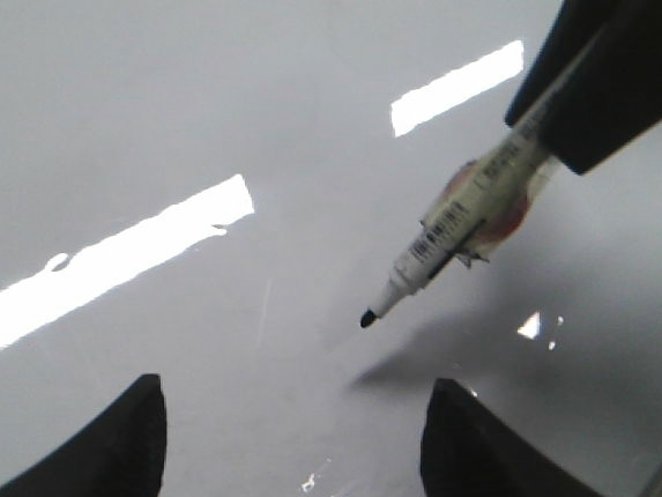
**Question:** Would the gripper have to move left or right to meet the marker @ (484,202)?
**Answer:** right

